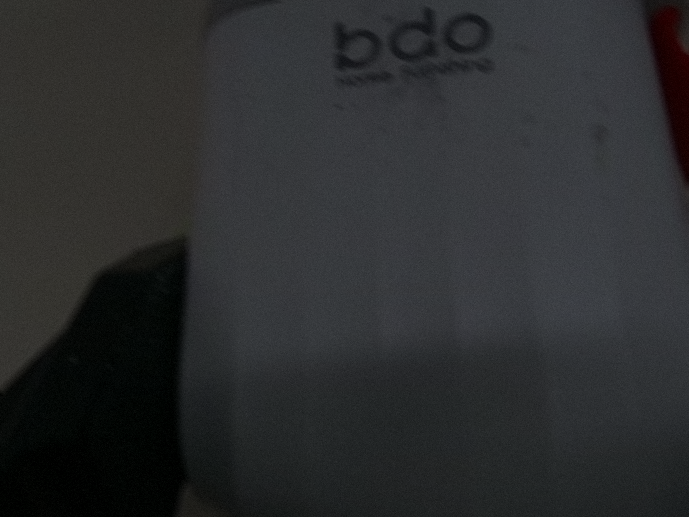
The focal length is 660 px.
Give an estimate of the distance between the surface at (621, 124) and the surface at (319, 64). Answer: 3.6cm
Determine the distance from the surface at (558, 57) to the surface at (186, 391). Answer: 5.5cm
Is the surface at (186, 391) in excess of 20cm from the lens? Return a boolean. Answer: false
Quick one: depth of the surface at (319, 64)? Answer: 7.8cm
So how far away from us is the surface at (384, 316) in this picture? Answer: 6.6cm
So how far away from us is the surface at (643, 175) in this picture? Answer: 6.8cm
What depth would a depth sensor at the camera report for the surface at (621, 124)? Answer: 7.0cm
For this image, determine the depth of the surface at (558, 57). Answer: 7.2cm
